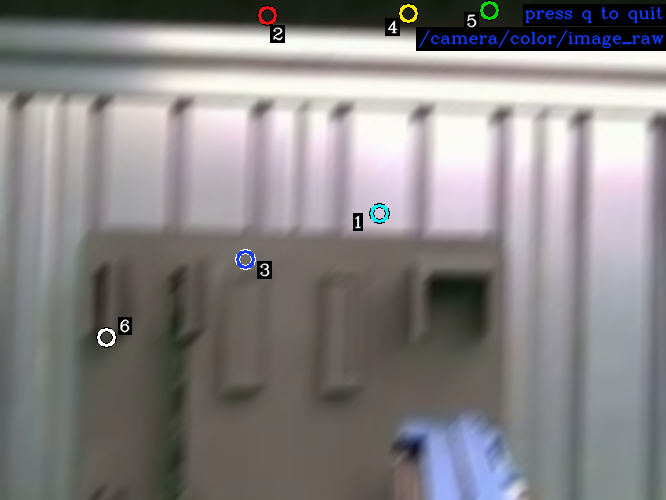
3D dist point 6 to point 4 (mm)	903
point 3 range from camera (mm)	468
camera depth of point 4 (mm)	1277
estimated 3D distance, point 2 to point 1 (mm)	868
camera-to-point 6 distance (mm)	475
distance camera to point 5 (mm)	1271
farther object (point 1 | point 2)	point 2
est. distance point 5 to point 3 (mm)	902
